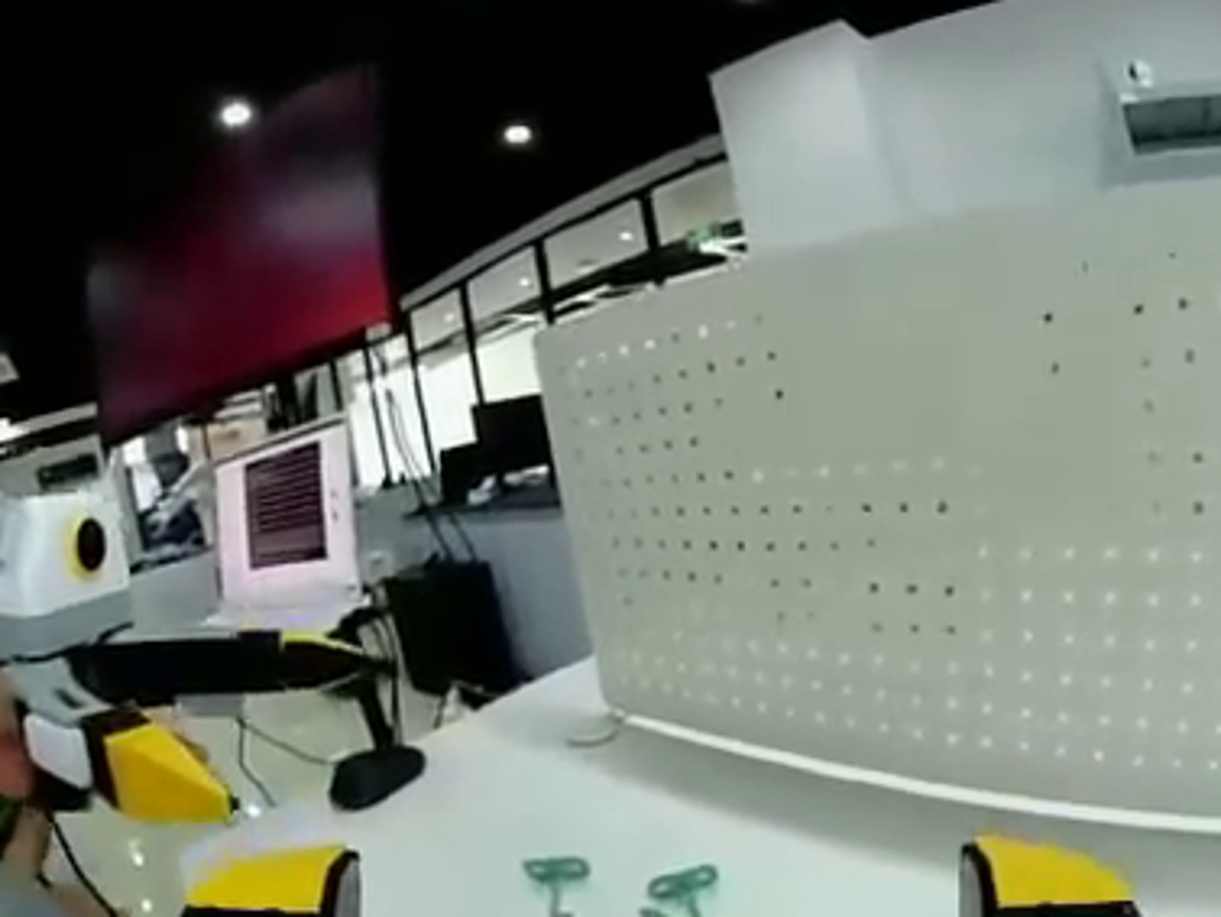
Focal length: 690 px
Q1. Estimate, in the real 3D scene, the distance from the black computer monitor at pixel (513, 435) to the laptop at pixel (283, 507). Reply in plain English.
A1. 2186 mm or so.

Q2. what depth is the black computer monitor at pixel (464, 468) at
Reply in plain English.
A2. Close to 2963 mm.

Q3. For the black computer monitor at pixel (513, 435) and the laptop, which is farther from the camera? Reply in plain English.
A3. The more distant is the black computer monitor.

